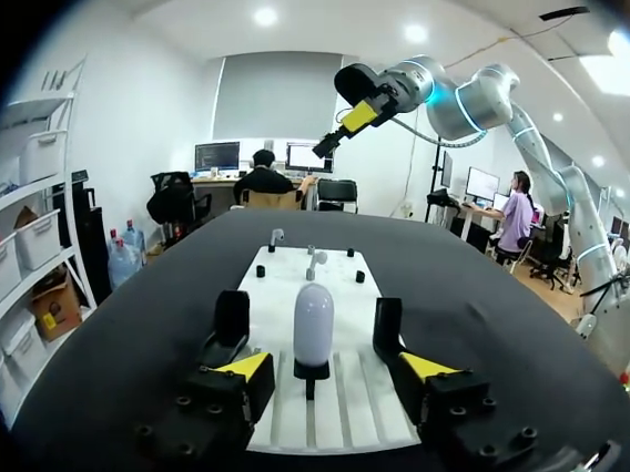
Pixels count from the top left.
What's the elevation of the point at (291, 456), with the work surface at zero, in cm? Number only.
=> 0.0
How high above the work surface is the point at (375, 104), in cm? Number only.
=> 22.6
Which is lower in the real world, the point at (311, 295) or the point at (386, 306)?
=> point at (386, 306)
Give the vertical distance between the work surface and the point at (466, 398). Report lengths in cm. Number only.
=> 7.7
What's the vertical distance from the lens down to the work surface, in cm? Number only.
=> 13.8
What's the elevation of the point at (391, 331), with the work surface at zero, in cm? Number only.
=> 2.8
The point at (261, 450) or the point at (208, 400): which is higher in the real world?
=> point at (208, 400)
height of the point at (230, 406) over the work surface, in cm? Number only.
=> 6.7
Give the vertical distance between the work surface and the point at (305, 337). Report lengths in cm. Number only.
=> 4.9
